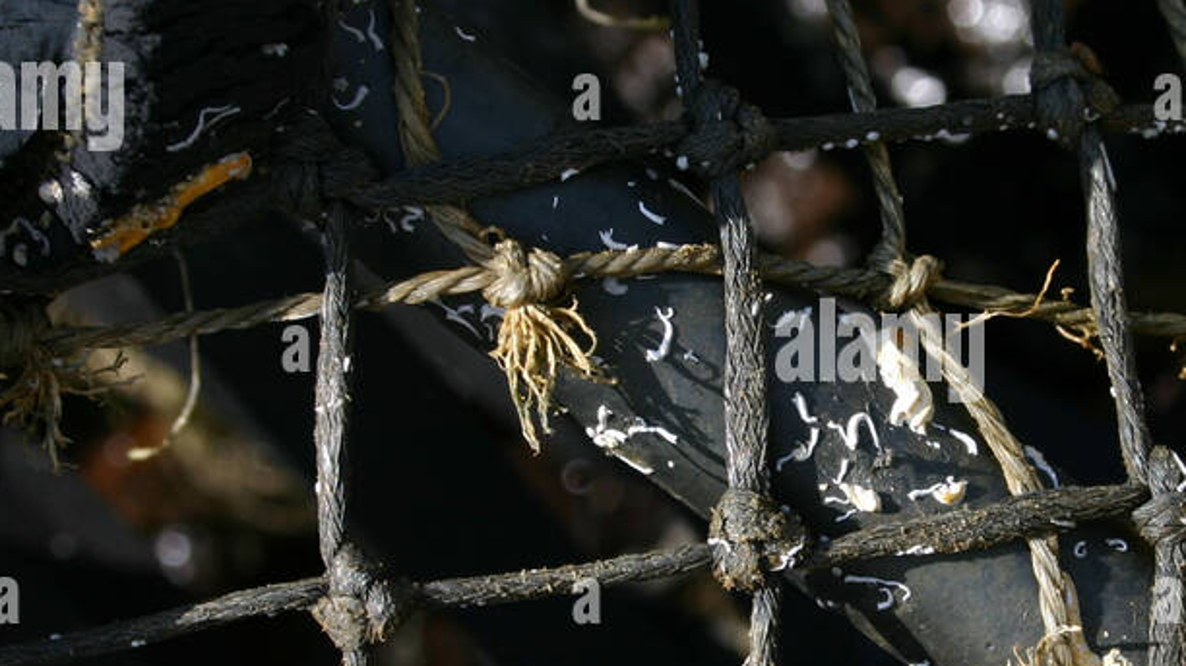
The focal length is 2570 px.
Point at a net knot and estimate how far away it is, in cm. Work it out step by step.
Location: (535, 330)
Edge pixels: (526, 244), (537, 448)
Size in the image = sqrt((537 - 526)**2 + (448 - 244)**2) = 204 px
Actual size ~ 2.3 cm
Depth = focal length * actual size / size in the image = 2570 * 2.3 / 204 = 29.0 cm
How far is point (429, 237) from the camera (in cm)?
29.7
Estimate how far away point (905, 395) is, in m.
0.301
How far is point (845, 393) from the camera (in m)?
0.301
